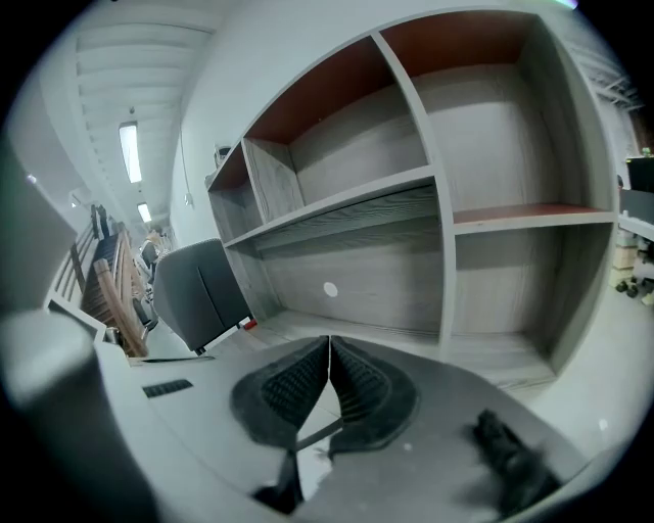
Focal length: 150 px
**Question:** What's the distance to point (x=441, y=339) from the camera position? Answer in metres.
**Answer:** 0.185

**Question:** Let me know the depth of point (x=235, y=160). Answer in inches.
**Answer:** 12.9

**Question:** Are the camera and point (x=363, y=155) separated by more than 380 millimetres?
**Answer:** No

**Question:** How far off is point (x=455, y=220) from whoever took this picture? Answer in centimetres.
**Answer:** 15.3

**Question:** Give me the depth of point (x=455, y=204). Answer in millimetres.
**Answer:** 217

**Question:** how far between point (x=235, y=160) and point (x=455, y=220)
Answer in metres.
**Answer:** 0.492

